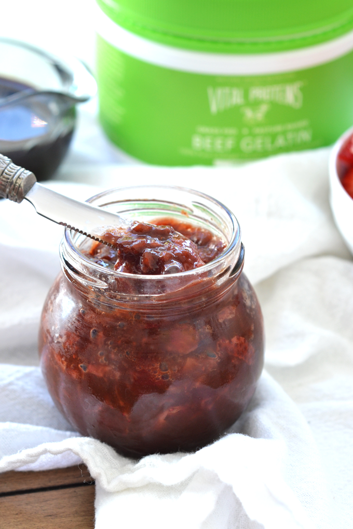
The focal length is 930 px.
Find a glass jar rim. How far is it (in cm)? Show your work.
Pixel: (159, 282)
Edge pixels: (62, 263), (240, 231)
Size in the image = √((240 − 62)² + (263 − 231)²) = 181 px
True size ≈ 6.3 cm
Depth = focal length × true size / size in the image = 930 × 6.3 / 181 = 32.4 cm
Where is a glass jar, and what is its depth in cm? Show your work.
Pixel: (154, 336)
Edge pixels: (131, 455), (181, 188)
Size in the image = √((181 − 131)² + (455 − 188)²) = 272 px
True size ≈ 9.6 cm
Depth = focal length × true size / size in the image = 930 × 9.6 / 272 = 32.8 cm
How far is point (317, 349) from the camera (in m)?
0.413
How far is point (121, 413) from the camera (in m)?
0.326
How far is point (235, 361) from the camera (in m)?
0.333
